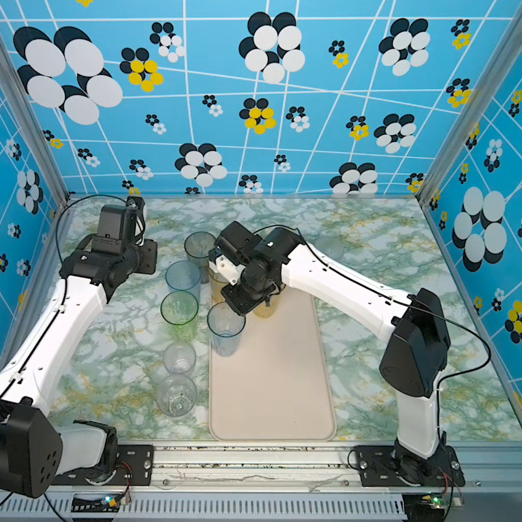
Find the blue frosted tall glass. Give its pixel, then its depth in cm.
(182, 275), 94.4 cm
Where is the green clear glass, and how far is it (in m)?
(178, 307), 0.892 m
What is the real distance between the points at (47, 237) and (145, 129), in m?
0.463
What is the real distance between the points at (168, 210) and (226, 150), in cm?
25.9
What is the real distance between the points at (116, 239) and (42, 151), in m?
0.652
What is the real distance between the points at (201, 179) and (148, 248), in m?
0.536
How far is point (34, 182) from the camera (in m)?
1.114
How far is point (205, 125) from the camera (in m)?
1.076
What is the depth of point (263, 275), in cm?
60.7
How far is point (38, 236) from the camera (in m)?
1.141
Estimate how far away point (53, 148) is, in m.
1.130
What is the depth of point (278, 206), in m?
1.209
